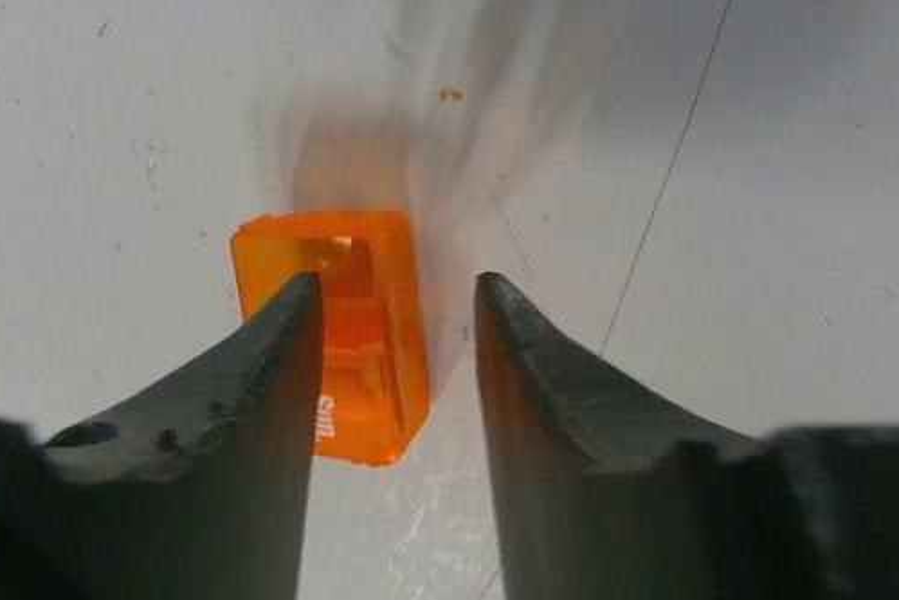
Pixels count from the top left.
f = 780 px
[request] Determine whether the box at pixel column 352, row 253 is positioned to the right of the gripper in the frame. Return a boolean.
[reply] false
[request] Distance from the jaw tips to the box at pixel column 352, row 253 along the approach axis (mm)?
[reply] Looking down the gripper's axis, the fingertips are behind the box at pixel column 352, row 253 by 18mm.
